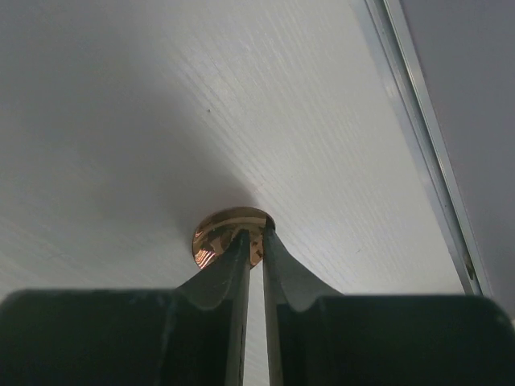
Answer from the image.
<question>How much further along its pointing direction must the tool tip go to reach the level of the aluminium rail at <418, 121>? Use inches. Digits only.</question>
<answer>4</answer>
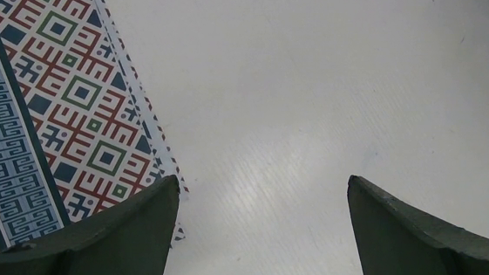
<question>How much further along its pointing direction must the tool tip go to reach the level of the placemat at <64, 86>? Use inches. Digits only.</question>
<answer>6</answer>
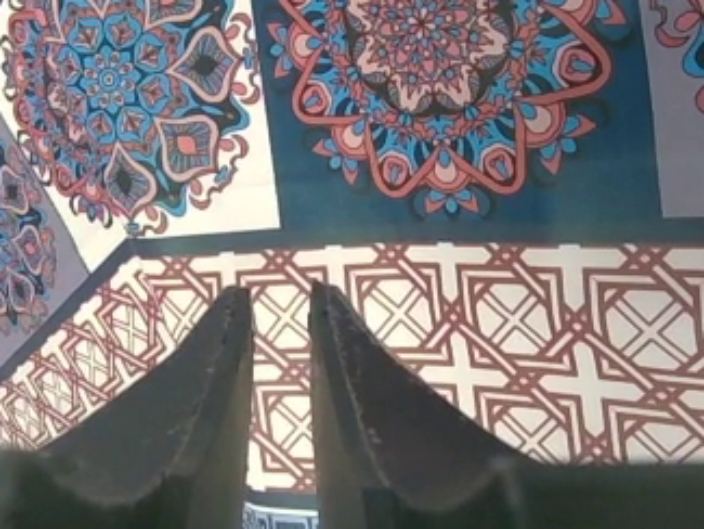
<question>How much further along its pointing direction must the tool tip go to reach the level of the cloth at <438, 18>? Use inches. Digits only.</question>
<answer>4</answer>
